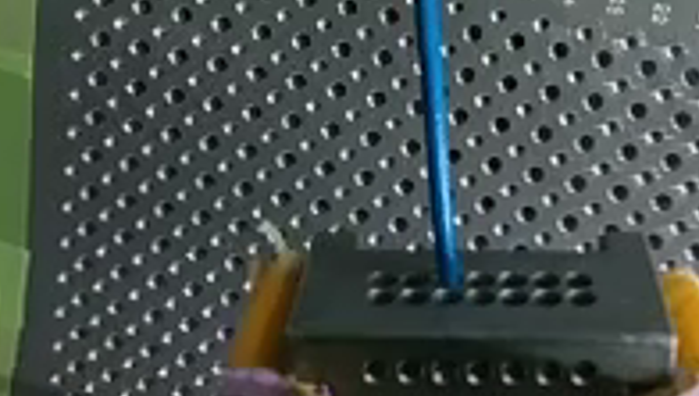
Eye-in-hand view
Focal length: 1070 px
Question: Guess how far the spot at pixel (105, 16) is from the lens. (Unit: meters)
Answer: 0.531 meters

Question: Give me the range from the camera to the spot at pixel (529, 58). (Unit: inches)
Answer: 18.8 inches

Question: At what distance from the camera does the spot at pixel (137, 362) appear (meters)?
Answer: 0.592 meters

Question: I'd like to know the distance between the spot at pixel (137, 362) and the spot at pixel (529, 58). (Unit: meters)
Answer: 0.269 meters

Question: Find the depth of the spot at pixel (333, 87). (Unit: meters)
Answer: 0.511 meters

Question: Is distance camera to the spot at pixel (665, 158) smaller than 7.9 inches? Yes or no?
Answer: no

